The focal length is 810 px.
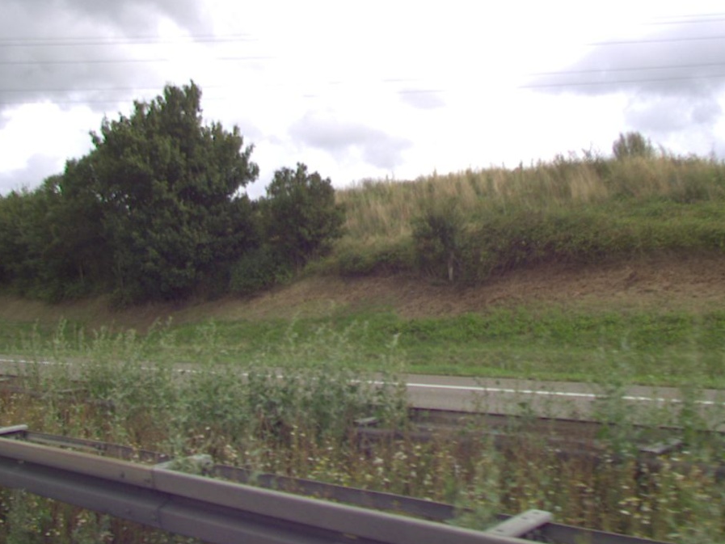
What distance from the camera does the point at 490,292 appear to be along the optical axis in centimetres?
2388

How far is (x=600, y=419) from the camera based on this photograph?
4.83 metres

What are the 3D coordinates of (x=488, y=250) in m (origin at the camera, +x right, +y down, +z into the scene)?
(3.83, -0.60, 24.76)

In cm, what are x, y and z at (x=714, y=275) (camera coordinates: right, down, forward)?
(869, 9, 2033)

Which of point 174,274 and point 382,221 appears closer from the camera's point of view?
point 174,274

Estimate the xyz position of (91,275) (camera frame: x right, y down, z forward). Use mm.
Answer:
(-13078, 164, 38482)

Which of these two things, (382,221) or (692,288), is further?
(382,221)

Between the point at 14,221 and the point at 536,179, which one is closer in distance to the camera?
the point at 536,179

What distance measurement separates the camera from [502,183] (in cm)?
3303

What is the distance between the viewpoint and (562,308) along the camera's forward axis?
21.6 meters

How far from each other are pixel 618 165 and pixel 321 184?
1106 centimetres

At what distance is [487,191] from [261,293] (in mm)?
9995

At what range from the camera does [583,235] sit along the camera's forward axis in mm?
23465

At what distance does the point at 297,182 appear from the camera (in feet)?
100

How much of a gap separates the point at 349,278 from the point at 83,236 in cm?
1471

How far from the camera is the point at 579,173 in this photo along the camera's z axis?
3043 cm

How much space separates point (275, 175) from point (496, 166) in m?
9.89

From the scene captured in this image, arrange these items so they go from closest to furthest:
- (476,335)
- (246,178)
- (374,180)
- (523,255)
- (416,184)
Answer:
(476,335) < (523,255) < (246,178) < (416,184) < (374,180)

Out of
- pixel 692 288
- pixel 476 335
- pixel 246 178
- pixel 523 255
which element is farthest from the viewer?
pixel 246 178

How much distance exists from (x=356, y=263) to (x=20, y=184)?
2464 centimetres

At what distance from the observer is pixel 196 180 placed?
33.4m

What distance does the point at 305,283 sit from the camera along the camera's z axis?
97.8 ft

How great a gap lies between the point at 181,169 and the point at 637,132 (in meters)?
18.3
